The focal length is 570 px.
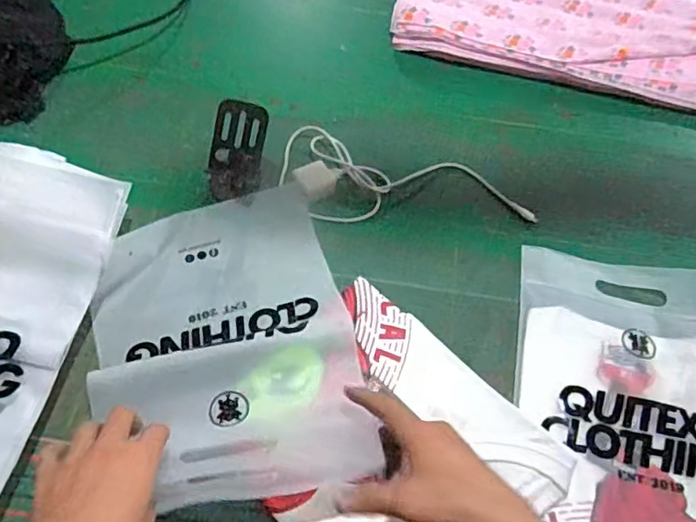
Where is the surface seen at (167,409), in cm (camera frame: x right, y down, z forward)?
(-16.5, 13.5, 52.3)

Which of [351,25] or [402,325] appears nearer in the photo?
[402,325]

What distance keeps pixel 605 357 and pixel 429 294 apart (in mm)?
190

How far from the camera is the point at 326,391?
1.798 feet

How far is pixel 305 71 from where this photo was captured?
2.600 feet

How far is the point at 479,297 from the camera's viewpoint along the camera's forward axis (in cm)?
62.8

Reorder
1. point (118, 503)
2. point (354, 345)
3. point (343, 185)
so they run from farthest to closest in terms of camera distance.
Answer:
point (343, 185)
point (354, 345)
point (118, 503)

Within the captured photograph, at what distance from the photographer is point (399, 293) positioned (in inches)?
24.78

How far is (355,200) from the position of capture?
681 mm

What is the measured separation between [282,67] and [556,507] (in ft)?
2.056

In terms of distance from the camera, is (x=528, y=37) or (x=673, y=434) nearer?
(x=673, y=434)

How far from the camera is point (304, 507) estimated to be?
0.505 m

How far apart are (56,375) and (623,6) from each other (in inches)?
35.25

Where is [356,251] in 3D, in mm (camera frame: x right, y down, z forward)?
(10, -11, 652)

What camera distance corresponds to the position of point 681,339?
0.605 metres

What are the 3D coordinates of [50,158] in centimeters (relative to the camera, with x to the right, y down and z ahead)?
(-30.5, -10.5, 58.9)

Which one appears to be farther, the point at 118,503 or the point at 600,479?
the point at 600,479

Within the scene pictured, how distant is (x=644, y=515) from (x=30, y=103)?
0.821 metres

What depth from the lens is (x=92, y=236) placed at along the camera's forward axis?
1.859ft

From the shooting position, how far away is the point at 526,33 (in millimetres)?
810

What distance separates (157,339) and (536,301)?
15.85 inches

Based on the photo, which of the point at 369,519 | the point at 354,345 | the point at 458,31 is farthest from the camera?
the point at 458,31

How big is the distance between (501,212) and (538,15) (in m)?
0.341
